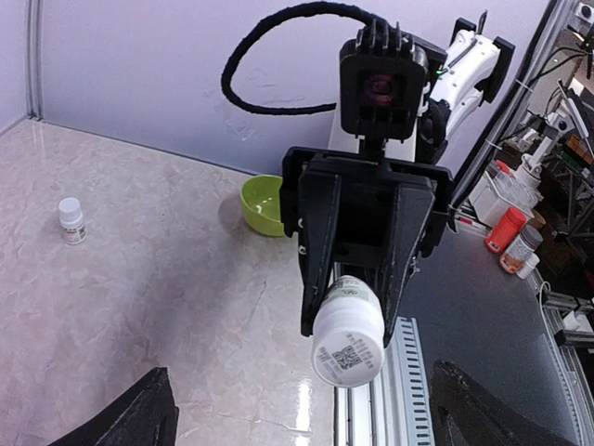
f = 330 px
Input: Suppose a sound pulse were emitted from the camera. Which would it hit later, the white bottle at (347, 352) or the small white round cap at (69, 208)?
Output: the small white round cap
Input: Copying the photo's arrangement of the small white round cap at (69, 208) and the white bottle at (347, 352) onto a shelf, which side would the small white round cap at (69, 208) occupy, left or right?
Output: left
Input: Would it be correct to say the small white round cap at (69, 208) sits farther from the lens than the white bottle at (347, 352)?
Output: yes
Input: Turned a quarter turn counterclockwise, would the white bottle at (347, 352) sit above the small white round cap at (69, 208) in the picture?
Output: yes
